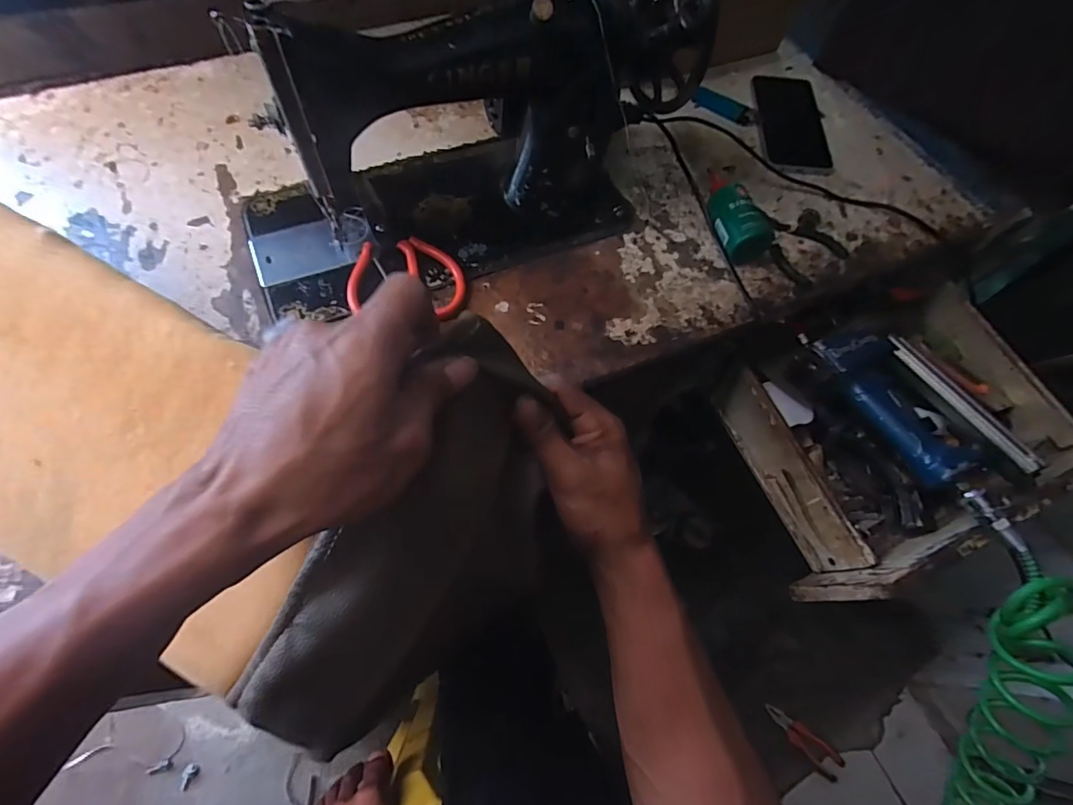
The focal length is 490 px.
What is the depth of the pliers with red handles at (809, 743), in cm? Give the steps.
Opposite edges: (764, 705), (837, 777)
Actual size parallel to the image plane ~ 20.3 cm
Size in the image = sqrt((837 - 764)**2 + (777 - 705)**2) = 103 px
Distance from the camera = focal length * actual size / size in the image = 490 * 20.3 / 103 = 96.6 cm
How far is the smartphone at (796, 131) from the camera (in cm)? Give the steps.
Opposite edges: (778, 76), (801, 172)
Actual size parallel to the image plane ~ 12.1 cm
Size in the image = sqrt((801 - 778)**2 + (172 - 76)**2) = 99 px
Distance from the camera = focal length * actual size / size in the image = 490 * 12.1 / 99 = 59.9 cm
